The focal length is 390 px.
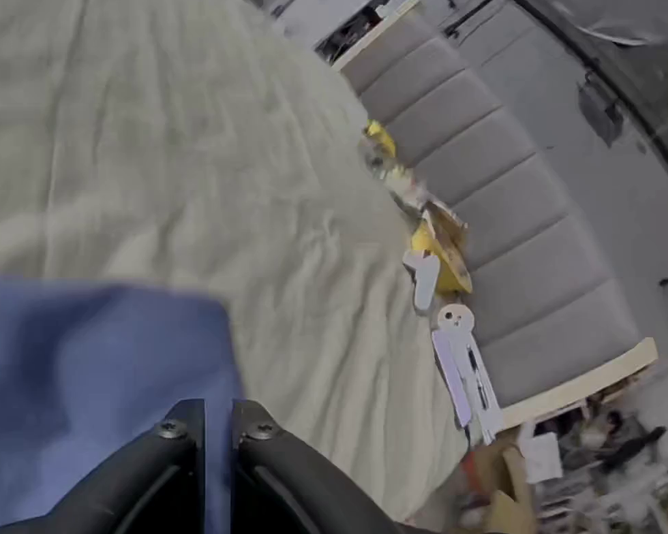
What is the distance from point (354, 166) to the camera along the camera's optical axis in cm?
68.0

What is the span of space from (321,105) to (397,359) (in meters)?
0.51

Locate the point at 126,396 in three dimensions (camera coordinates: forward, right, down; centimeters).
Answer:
(14.2, -8.4, 5.7)

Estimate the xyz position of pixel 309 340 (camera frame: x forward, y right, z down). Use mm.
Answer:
(317, -18, 60)

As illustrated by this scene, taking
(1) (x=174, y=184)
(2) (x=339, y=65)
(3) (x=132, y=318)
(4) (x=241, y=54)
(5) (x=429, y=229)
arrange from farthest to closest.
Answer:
(2) (x=339, y=65) > (5) (x=429, y=229) > (4) (x=241, y=54) > (1) (x=174, y=184) > (3) (x=132, y=318)

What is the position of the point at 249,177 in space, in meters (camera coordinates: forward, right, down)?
(0.352, -0.077, -0.084)

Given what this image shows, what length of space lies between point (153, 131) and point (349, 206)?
33.6 centimetres

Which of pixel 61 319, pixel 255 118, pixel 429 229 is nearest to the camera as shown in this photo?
pixel 61 319

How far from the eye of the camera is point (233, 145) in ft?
1.17

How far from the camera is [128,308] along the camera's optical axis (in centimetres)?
16.8

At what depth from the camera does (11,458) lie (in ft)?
0.31

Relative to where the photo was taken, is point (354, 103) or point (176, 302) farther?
point (354, 103)

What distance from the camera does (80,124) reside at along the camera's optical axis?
0.20m

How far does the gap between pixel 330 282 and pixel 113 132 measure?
0.827ft

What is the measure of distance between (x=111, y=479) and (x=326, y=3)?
3.41 metres

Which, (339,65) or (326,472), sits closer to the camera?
(326,472)

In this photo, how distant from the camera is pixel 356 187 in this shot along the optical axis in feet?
2.09

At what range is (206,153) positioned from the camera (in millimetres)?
309

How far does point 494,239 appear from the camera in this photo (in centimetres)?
86.9

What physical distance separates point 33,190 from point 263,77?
458mm

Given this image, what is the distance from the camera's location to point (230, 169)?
1.081 feet

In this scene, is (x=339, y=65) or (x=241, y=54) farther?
(x=339, y=65)

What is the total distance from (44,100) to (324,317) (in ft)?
0.94
